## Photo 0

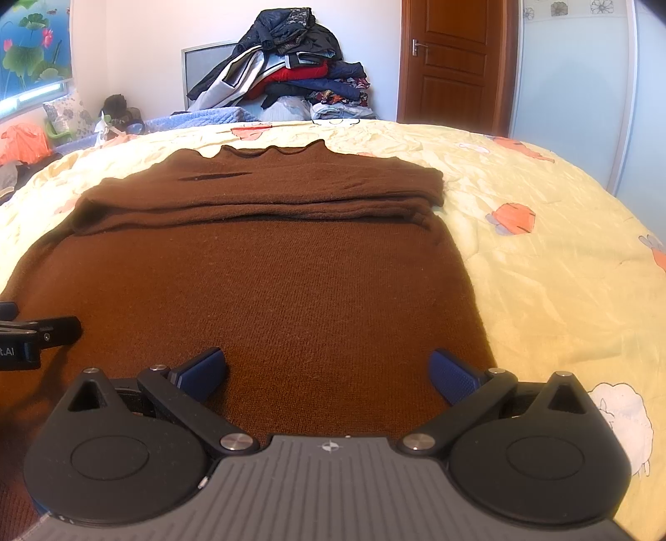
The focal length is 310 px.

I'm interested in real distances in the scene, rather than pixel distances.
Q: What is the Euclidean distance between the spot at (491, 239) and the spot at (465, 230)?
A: It comes to 2.5 centimetres.
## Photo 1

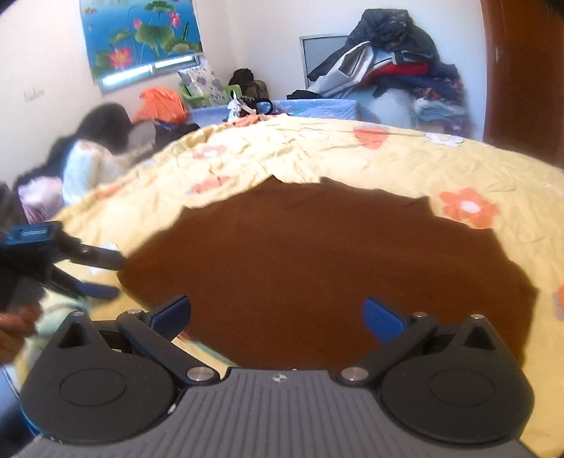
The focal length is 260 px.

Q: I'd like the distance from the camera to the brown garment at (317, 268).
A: 24.2 centimetres or so.
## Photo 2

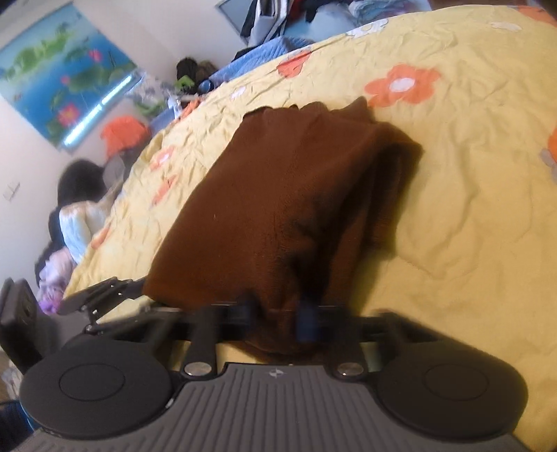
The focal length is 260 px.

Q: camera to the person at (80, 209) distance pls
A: I'd say 67.6 centimetres.
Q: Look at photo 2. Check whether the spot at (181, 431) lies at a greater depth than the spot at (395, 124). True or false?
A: false
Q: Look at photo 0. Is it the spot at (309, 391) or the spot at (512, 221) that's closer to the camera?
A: the spot at (309, 391)
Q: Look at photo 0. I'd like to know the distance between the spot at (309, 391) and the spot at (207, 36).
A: Roughly 270.1 centimetres in a straight line.
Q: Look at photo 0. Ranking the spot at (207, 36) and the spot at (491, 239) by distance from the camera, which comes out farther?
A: The spot at (207, 36) is farther.
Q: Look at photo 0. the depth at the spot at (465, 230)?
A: 24.9 centimetres.
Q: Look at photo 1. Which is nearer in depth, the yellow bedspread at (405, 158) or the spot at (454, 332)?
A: Going with the spot at (454, 332).
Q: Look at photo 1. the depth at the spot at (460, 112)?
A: The depth is 140.1 centimetres.
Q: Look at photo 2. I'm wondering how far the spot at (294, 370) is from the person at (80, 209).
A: roughly 89.7 centimetres
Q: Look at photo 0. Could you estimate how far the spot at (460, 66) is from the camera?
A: That's 176.1 centimetres.
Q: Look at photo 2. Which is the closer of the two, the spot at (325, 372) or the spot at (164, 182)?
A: The spot at (325, 372) is nearer the lens.
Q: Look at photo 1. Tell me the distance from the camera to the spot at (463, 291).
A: The camera is 18.5 centimetres from the spot at (463, 291).
